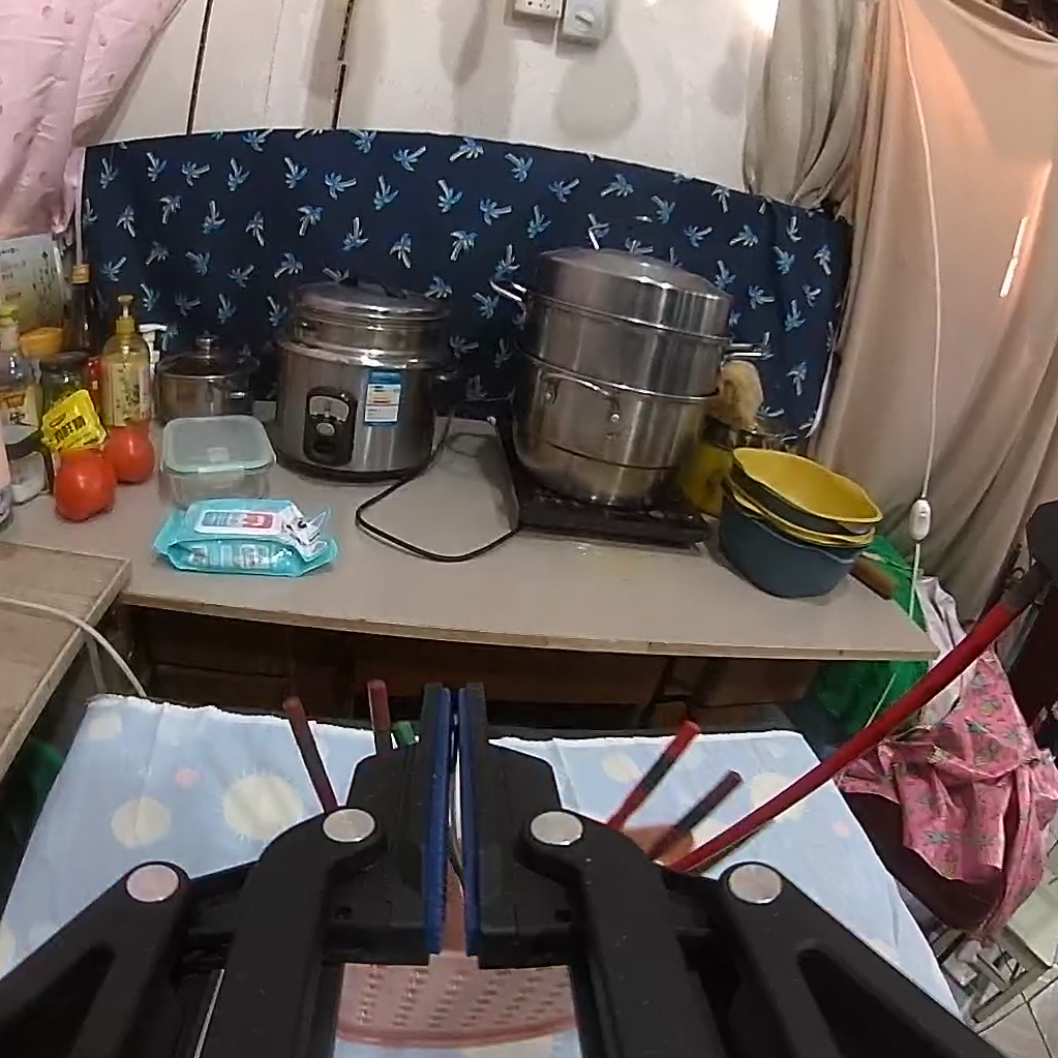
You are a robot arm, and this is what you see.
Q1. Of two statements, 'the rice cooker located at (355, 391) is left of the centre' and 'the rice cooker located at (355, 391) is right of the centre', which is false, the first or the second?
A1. The second.

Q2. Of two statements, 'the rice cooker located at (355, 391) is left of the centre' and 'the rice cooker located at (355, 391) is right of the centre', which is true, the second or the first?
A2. The first.

